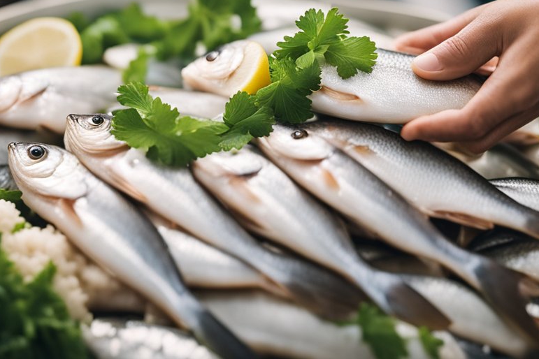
Do you know how wide the silver fish at <352, 91> is? Answer in mm. Answer: My estimate is 44 mm.
Depth to the silver fish at <352, 91>, please. Answer in mm. Answer: Its depth is about 652 mm.
Report the depth value at the lemon slice at <36, 47>. Answer in mm. Answer: Looks like 793 mm.
